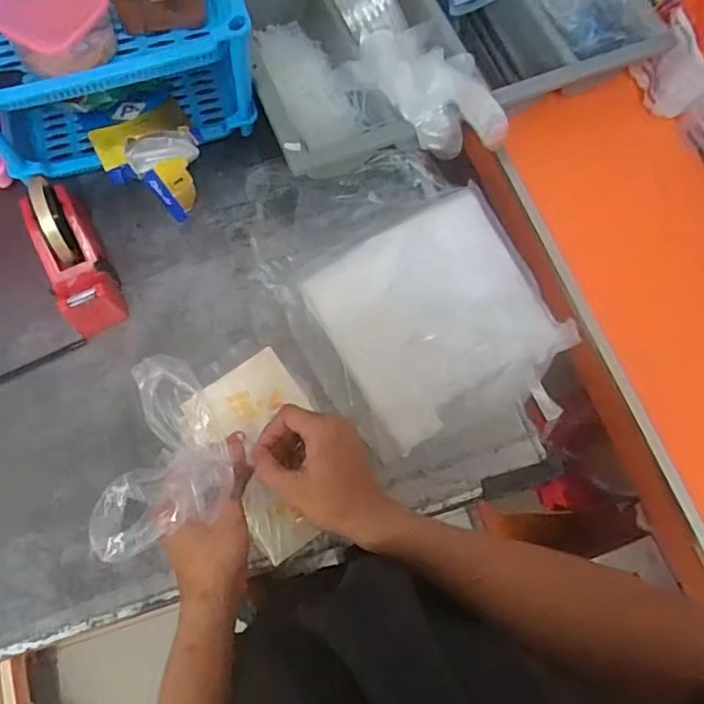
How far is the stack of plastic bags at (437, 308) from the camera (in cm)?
64.3
